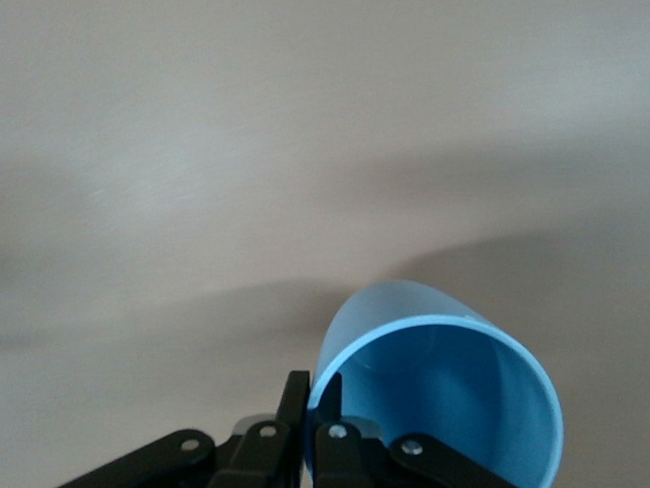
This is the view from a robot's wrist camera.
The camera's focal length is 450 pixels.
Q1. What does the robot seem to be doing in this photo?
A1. It seems to be gripping an object by its rim, either picking it up or putting it down.

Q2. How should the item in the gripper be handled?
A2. Hold it gently but firmly by the rim so it doesn't slip or get squashed.

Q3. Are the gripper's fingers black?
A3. Yes, the gripper's fingers are black.

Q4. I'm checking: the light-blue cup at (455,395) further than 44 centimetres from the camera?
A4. no

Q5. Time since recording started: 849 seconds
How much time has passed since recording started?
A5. 849 seconds

